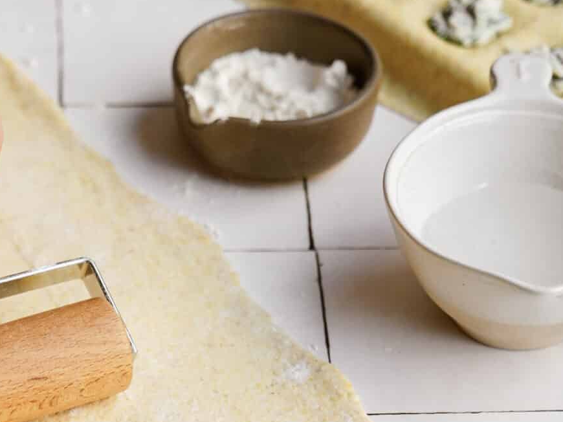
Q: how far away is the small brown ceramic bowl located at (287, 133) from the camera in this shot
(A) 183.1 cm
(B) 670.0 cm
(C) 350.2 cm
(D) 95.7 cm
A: D
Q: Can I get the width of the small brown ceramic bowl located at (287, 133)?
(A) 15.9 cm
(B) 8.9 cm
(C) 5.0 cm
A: B
